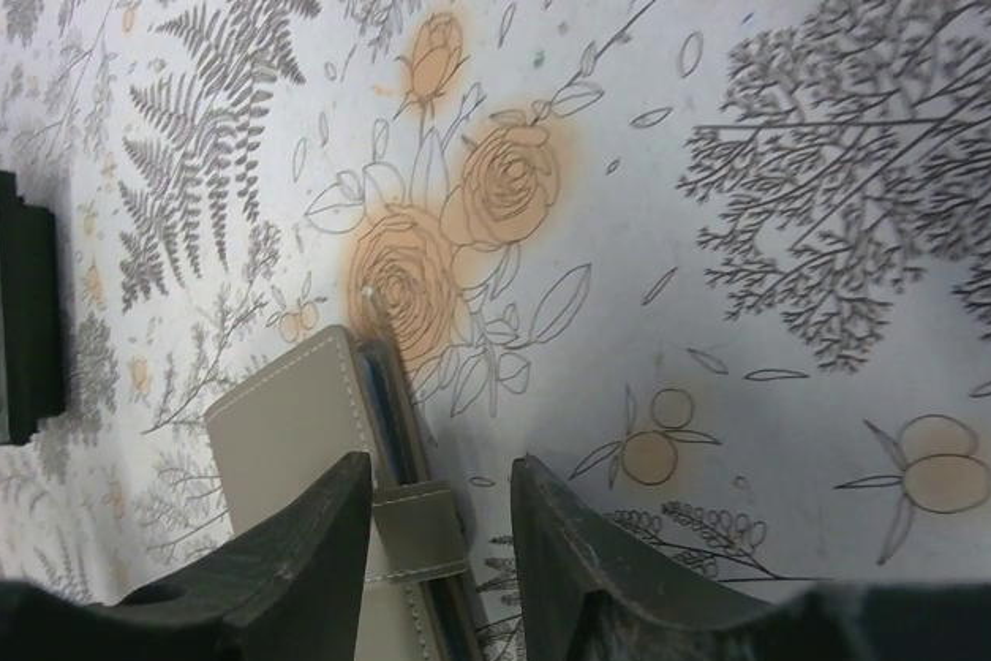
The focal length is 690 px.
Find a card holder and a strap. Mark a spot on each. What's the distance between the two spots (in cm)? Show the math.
Card holder: pixel (318, 407), depth ≈ 17.4 cm
Strap: pixel (416, 554), depth ≈ 15.5 cm
Difference in the image plane ≈ 4.2 cm
Depth difference = 17.4 - 15.5 = 1.9 cm
Total distance = sqrt(difference in the image plane^2 + depth difference^2) = sqrt(4.2^2 + 1.9^2) = 4.6 cm
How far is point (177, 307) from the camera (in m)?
0.25
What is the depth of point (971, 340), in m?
0.10
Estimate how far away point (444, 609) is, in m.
0.16
